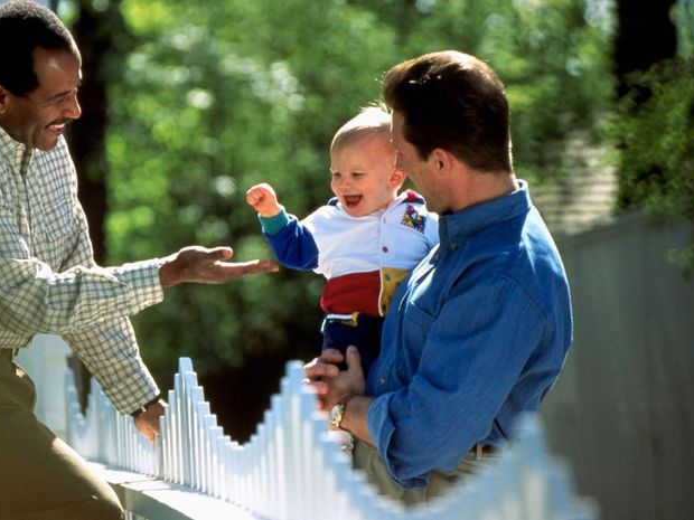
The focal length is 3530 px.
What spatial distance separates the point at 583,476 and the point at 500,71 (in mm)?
17250

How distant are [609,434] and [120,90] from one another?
14.3 m

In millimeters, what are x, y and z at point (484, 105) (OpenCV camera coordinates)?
(255, -287, 6568)

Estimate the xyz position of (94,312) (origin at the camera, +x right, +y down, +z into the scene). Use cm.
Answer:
(-59, 12, 822)

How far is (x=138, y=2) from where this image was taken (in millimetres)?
36303

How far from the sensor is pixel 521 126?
119 ft

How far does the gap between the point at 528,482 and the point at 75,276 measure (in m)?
3.01

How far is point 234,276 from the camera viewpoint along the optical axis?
7.92 meters

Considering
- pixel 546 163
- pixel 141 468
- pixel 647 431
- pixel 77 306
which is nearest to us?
pixel 77 306

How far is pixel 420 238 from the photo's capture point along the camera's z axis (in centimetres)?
841

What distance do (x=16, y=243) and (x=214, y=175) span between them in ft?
95.0

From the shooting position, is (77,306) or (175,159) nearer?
(77,306)

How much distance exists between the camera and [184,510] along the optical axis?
30.0 ft

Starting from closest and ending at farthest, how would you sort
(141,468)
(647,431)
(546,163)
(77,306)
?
(77,306), (141,468), (647,431), (546,163)

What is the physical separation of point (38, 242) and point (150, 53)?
85.7 ft

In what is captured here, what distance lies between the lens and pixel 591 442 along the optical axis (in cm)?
2021

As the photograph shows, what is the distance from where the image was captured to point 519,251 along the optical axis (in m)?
6.49

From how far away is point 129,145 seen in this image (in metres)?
36.5

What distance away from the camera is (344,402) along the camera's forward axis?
23.5 ft

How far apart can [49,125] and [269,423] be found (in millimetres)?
887

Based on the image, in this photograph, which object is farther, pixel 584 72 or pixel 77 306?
pixel 584 72

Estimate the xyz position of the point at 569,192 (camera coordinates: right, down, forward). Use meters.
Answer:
(2.00, -0.61, 31.90)
